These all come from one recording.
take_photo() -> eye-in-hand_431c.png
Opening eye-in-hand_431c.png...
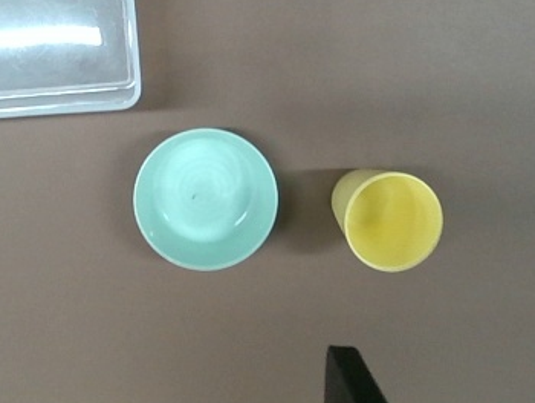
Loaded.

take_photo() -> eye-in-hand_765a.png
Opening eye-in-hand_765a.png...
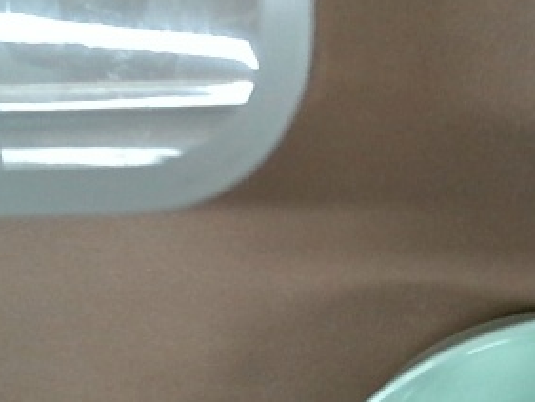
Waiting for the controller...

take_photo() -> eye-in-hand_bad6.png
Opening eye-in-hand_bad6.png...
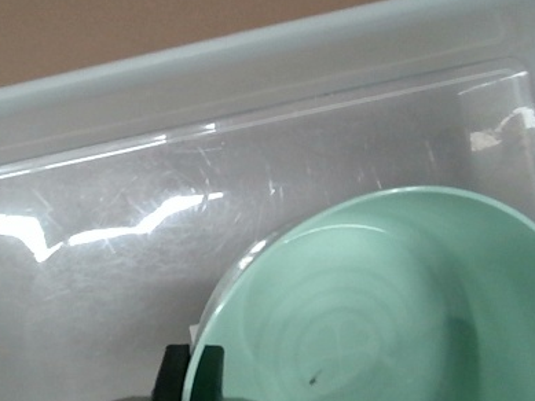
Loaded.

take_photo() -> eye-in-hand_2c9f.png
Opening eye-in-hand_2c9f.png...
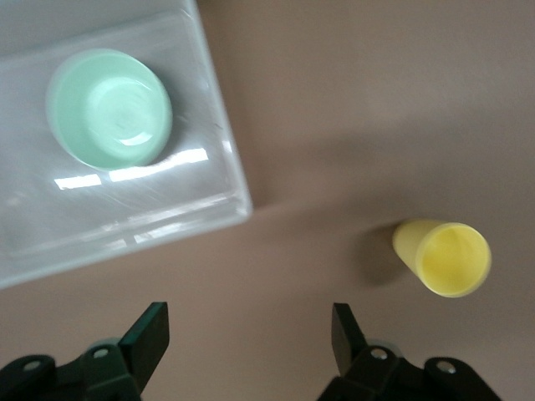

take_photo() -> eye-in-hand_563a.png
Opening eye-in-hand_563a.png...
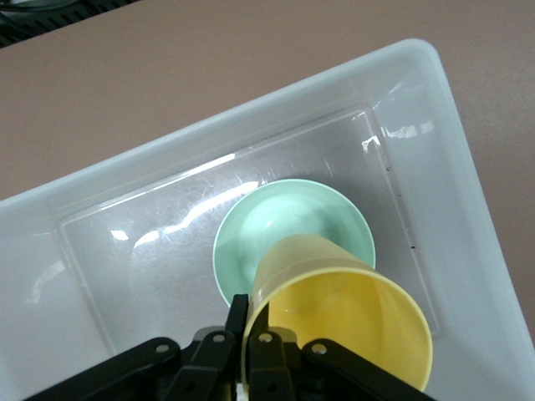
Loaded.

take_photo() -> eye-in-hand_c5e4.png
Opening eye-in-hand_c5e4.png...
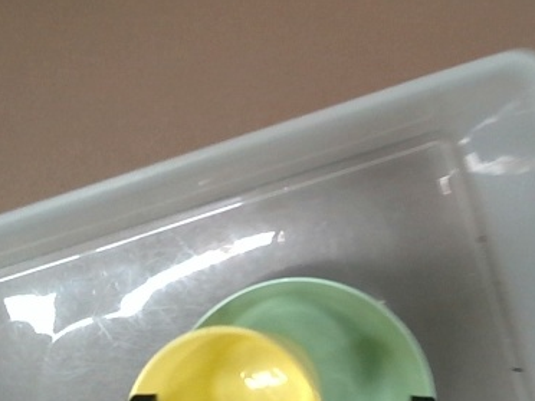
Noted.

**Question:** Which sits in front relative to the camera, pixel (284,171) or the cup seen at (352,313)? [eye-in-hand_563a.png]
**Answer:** cup seen at (352,313)

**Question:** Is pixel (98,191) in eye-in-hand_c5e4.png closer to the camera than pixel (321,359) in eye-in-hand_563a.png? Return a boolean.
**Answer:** false

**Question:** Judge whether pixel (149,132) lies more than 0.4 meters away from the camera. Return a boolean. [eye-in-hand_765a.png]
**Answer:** false

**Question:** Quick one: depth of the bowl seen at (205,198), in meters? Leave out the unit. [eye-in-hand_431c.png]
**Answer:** 0.53

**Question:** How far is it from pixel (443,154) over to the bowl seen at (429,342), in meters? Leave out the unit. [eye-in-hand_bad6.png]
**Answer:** 0.09

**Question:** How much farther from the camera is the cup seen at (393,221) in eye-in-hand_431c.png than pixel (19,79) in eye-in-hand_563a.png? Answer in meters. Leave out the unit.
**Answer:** 0.25

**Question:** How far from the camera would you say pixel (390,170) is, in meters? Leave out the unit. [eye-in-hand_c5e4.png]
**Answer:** 0.29

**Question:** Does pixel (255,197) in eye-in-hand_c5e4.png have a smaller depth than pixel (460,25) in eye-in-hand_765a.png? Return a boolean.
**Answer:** false

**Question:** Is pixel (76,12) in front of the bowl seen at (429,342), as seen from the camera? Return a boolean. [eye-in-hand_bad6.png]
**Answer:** false

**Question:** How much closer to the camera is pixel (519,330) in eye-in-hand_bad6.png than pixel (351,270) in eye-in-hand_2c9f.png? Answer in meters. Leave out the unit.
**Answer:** 0.24

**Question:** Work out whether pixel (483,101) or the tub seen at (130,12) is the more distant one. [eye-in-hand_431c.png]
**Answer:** pixel (483,101)

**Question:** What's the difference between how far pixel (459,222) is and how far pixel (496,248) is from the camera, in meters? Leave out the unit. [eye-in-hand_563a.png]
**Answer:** 0.03

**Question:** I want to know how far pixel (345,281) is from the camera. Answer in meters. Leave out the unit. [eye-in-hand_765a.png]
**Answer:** 0.16

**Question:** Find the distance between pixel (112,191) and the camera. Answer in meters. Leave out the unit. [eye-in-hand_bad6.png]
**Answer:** 0.25

